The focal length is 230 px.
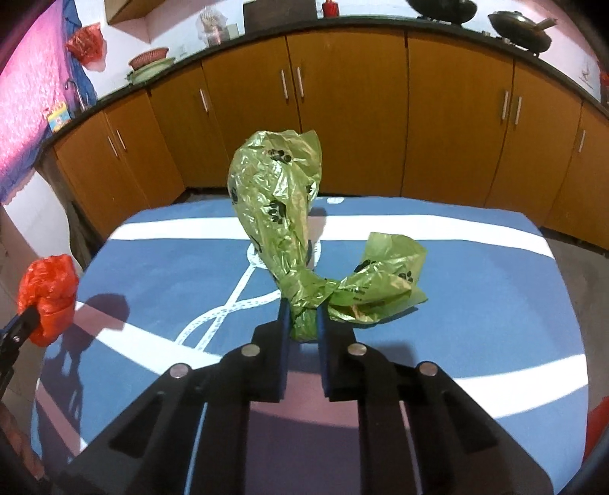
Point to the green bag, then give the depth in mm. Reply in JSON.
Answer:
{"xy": [274, 205], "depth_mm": 124}

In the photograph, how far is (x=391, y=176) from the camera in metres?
0.81

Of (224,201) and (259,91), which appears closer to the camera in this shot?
(224,201)

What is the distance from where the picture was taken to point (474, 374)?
0.307ft

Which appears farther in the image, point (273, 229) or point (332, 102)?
point (332, 102)

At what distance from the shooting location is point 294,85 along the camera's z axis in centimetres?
65.5

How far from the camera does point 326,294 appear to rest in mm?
110

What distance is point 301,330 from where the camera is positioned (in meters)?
0.11

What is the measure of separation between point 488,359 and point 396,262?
90 mm

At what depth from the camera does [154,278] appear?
0.607ft

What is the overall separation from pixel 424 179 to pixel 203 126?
3.124 ft

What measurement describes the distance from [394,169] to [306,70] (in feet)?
1.55

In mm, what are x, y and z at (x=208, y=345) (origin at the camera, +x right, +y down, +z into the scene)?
(-63, 64, 137)

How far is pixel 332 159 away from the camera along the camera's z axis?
836 mm

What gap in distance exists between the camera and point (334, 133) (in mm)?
755

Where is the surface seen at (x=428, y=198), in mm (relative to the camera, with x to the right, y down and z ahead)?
(493, -196, 817)

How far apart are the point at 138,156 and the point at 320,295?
1189 millimetres

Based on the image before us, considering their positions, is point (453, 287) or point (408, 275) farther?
point (453, 287)
